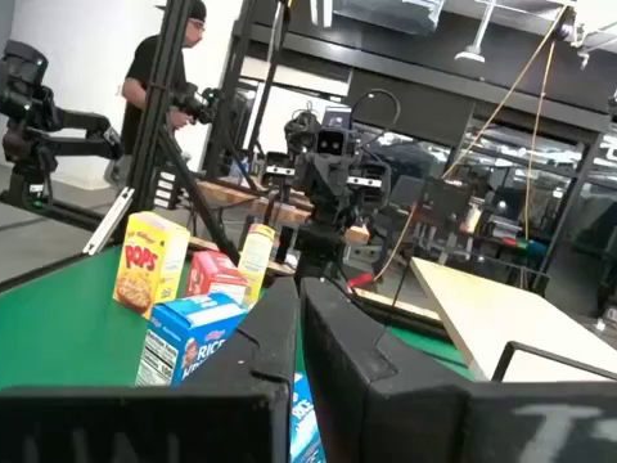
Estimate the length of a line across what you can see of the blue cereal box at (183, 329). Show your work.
Real size ≈ 9.3 cm
Edge pixels: (136, 377), (220, 293)
Size in the image = √((220 - 136)² + (377 - 293)²) = 119 px
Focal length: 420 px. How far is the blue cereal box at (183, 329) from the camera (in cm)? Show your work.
Depth = focal length · real size / size in the image = 420 · 9.3 / 119 = 32.8 cm
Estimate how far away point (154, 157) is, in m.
0.795
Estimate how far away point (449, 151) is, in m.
4.315
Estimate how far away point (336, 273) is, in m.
0.802
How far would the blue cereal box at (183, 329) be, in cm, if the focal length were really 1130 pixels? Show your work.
Depth = focal length · real size / size in the image = 1130 · 9.3 / 119 = 88.3 cm
